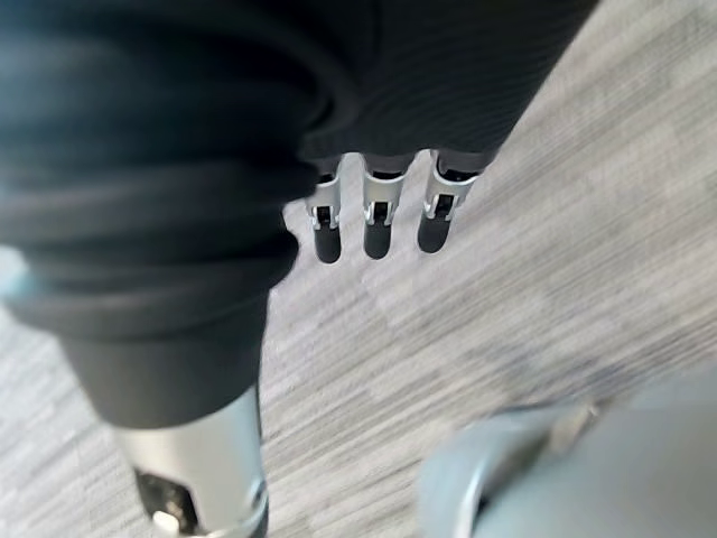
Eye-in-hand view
depth order the spot at (280, 385) vs the spot at (672, 288) - farther:
The spot at (280, 385).
the spot at (281, 307) z-depth:
71.1 cm.
farther target (the spot at (369, 187), the spot at (657, 330)):
The spot at (657, 330).
camera-to-spot at (673, 18) distance:
48.7 cm.
the spot at (685, 249) depth value:
45.7 cm.
the spot at (672, 288)–the spot at (673, 18) distance:
40.8 cm.
